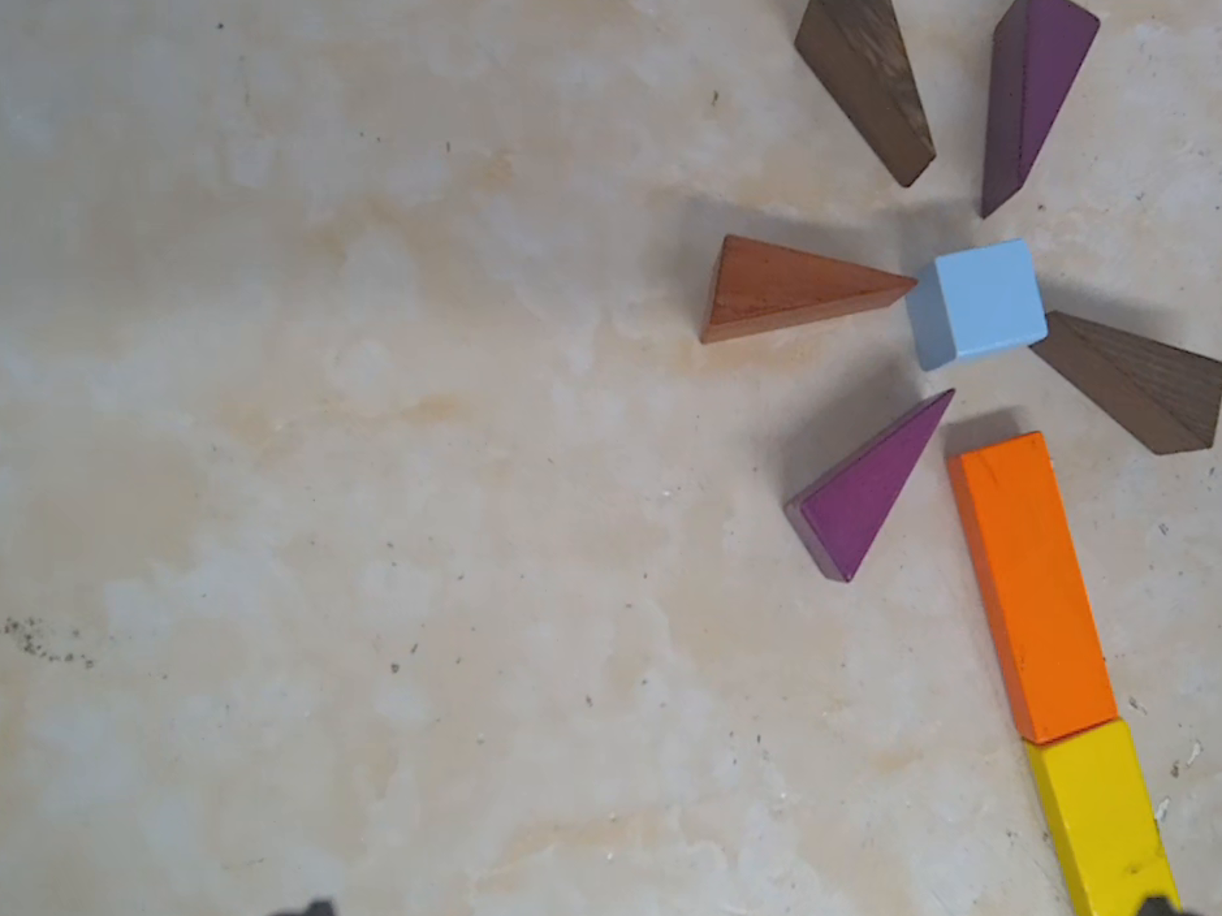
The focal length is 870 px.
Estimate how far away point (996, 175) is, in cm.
28.3
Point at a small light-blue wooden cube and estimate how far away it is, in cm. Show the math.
Location: (977, 298)
Edges: (912, 318), (1037, 288)
Span in pixels = √((1037 − 912)² + (318 − 288)²) = 129 px
True span ≈ 3.7 cm
Depth = focal length × true span ÷ span in pixels = 870 × 3.7 ÷ 129 = 25.0 cm
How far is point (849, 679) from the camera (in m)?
0.278
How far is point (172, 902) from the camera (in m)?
0.251
